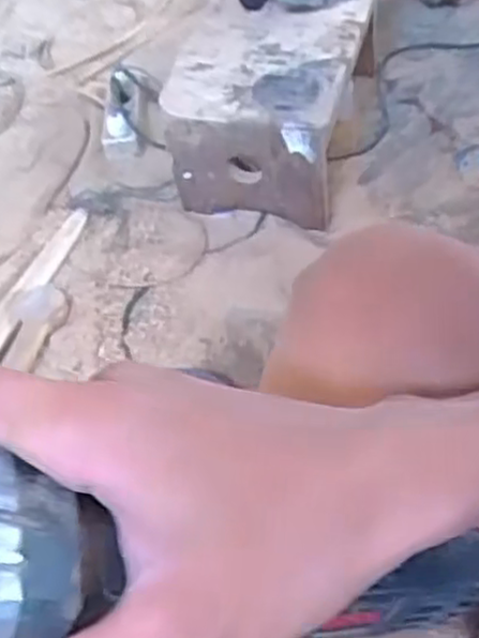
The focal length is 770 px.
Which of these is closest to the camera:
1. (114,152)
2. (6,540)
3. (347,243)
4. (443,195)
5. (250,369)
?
(6,540)

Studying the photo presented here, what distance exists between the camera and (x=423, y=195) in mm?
1118

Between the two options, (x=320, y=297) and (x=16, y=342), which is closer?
(x=320, y=297)

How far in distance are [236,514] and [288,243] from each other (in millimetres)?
908

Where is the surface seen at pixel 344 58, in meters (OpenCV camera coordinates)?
(0.143, -0.352, 1.047)

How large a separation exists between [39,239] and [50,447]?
0.992 m

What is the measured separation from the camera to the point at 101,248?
1.126m

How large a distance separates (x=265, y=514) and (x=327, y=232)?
3.049ft

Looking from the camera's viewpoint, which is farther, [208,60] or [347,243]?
[208,60]

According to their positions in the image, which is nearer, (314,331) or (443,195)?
(314,331)

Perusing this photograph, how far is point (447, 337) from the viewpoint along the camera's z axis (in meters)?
0.315

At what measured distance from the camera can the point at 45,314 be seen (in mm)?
1023

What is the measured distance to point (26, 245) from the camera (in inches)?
44.62

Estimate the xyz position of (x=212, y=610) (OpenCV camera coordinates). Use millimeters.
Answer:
(-7, 74, 195)

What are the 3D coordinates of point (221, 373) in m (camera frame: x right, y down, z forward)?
(-0.023, 0.070, 0.997)

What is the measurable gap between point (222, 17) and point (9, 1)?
2.255 feet

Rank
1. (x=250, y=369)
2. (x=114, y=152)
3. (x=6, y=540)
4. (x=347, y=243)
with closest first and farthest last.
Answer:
(x=6, y=540)
(x=347, y=243)
(x=250, y=369)
(x=114, y=152)

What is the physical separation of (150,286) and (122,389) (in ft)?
2.770

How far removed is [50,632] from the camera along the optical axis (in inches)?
7.60

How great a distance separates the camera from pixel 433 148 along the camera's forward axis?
1.207m

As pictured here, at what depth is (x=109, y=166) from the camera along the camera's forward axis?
4.203 feet

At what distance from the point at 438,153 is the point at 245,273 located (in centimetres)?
37.0

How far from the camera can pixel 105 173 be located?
1.286 metres
